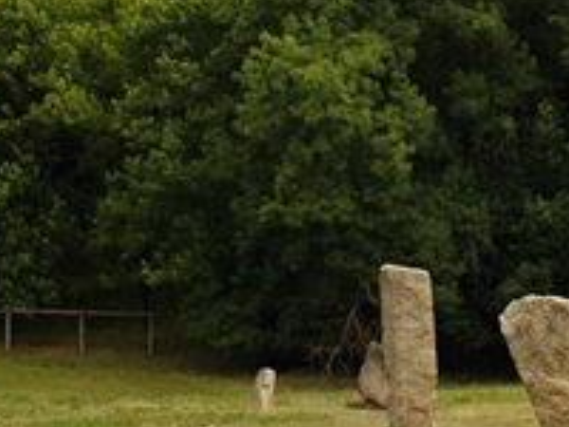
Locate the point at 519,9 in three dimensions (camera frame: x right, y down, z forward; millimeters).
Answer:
(7036, -6091, 47161)

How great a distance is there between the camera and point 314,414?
2940 centimetres

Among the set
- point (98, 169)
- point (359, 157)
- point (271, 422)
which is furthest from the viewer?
point (98, 169)

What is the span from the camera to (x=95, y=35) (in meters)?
55.1

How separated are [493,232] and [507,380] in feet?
13.5

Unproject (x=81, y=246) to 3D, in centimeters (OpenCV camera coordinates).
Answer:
(-691, 108, 5524)

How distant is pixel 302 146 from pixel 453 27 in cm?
685

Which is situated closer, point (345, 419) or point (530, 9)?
point (345, 419)

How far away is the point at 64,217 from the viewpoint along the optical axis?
54953 millimetres

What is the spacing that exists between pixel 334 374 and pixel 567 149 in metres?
8.93

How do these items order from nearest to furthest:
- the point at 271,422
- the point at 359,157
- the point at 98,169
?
the point at 271,422 → the point at 359,157 → the point at 98,169

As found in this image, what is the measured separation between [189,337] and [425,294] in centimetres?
2950

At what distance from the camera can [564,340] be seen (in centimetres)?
1721

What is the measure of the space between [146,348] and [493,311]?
13.3m

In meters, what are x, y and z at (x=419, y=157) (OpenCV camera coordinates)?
(3.79, -1.55, 44.48)

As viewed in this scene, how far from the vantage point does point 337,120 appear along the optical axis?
40355 millimetres

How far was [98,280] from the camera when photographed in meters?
54.7

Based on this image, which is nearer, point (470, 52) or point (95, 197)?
point (470, 52)

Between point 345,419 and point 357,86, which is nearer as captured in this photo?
point 345,419

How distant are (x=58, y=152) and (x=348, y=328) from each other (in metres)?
17.7

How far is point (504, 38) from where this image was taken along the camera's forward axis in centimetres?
4497

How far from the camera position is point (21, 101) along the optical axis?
56.2 m

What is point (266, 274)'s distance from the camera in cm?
4397
